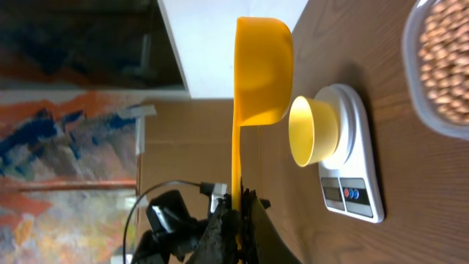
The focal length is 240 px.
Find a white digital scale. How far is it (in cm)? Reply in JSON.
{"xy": [347, 171], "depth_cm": 37.2}
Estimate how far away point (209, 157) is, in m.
1.179
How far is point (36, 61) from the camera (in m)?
1.128
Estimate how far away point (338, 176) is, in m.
0.401
